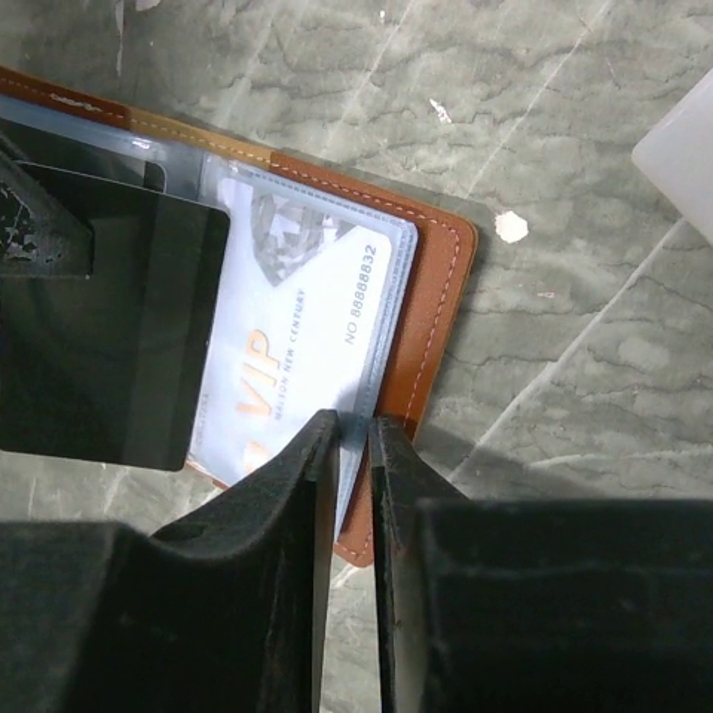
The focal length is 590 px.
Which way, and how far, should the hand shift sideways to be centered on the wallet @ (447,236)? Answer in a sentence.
In the left-right direction, the wallet @ (447,236) is displaced from the claw by 1.9 centimetres right.
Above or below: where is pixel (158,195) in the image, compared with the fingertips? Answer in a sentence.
In the image, pixel (158,195) is above the fingertips.
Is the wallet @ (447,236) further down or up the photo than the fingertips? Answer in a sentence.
In the photo, the wallet @ (447,236) appears further up.
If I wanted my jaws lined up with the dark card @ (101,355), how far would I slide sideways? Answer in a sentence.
The side offset from the fingertips to the dark card @ (101,355) works out to 7.4 centimetres left.
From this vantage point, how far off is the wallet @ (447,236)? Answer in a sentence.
Looking through the camera, the wallet @ (447,236) is about 13.1 centimetres away.
